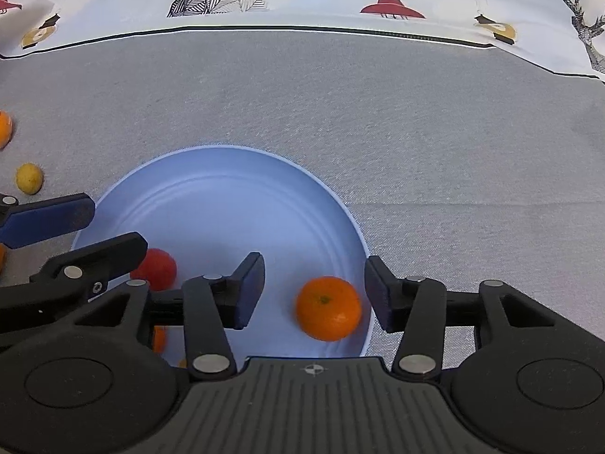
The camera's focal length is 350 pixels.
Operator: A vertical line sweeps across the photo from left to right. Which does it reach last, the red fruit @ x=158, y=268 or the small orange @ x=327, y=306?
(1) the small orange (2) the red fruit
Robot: 1
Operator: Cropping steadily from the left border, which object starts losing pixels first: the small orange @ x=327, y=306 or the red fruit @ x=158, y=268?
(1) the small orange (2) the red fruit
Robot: 2
